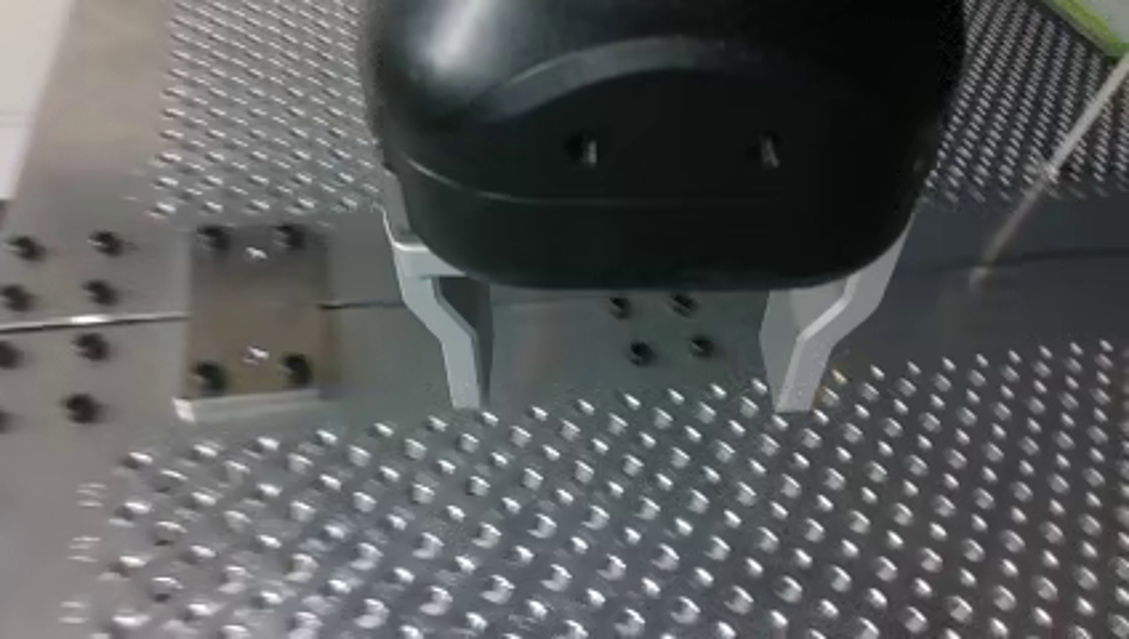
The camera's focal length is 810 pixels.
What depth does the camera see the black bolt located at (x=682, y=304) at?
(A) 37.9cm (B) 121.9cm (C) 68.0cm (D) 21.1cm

A

